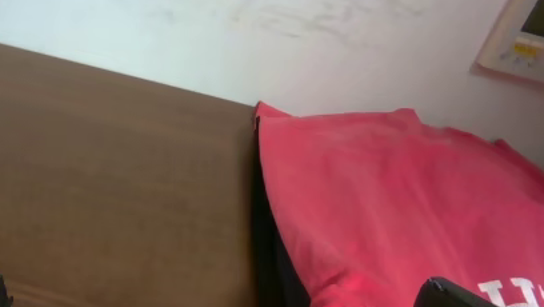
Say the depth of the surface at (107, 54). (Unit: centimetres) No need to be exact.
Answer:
58 cm
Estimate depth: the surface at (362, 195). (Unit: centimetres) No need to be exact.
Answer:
41 cm
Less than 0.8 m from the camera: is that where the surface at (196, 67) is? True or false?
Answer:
true
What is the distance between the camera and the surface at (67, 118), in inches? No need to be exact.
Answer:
18 in
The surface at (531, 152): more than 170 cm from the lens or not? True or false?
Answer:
false
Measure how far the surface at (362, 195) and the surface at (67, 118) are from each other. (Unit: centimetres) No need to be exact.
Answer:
32 cm
